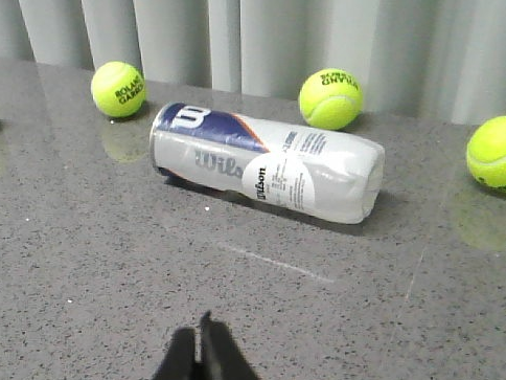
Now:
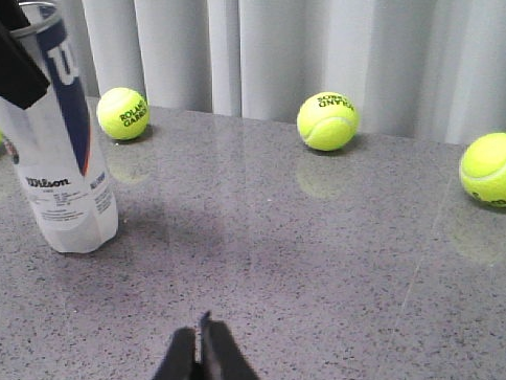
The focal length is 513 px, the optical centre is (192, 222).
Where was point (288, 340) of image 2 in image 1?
[287, 333]
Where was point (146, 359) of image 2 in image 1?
[143, 352]
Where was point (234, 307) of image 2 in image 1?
[233, 298]
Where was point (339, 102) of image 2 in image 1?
[343, 79]
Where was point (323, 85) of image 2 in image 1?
[326, 62]
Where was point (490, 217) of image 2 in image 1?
[497, 203]
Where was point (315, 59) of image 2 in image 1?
[318, 33]
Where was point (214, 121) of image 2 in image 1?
[213, 98]
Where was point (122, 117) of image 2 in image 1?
[118, 94]
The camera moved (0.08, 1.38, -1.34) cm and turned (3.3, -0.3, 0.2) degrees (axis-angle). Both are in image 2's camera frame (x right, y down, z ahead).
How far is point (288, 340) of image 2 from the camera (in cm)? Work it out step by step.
In image 1: (287, 333)
Lens distortion: small
With the camera's turn undone = (287, 333) rotated by (-3.3, 0.3, -0.2) degrees = (292, 364)
Disparity in y = 364 − 340 = 24 px
Pixels from centre = 364 − 222 = 142 px
Depth = (focal length × move down − pixels from centre × move ahead) ÷ disparity = (513 × 1.38 − 142 × (-1.34)) ÷ 24 = (707.94 − (-190.28)) ÷ 24 = 898.22 ÷ 24 = 37.4 cm
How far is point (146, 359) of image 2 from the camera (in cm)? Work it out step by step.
In image 1: (143, 352)
Lens distortion: small
With the camera's turn undone = (143, 352) rotated by (-3.3, 0.3, -0.2) degrees = (145, 384)
Disparity in y = 384 − 359 = 25 px
Pixels from centre = 384 − 222 = 162 px
Depth = (focal length × move down − pixels from centre × move ahead) ÷ disparity = (513 × 1.38 − 162 × (-1.34)) ÷ 25 = (707.94 − (-217.08)) ÷ 25 = 925.02 ÷ 25 = 37.0 cm
